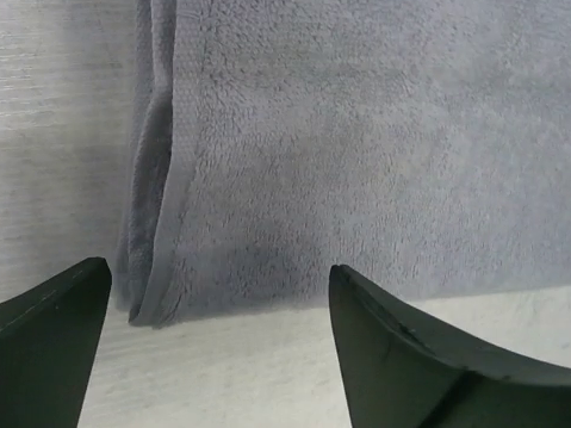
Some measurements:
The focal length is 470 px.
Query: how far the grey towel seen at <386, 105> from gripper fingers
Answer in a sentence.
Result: The separation between the fingertips and the grey towel seen at <386, 105> measures 3.2 in.
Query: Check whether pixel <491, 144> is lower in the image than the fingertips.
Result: No.
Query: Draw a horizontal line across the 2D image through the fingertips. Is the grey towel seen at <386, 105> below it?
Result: No.
